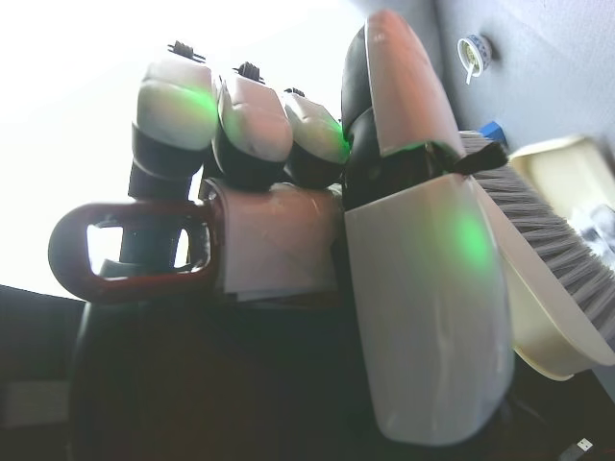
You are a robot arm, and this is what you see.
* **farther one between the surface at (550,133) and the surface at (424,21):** The surface at (424,21)
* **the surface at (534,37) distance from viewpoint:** 24 cm
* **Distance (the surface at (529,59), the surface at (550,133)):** 7 cm
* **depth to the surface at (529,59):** 26 cm
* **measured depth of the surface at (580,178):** 27 cm
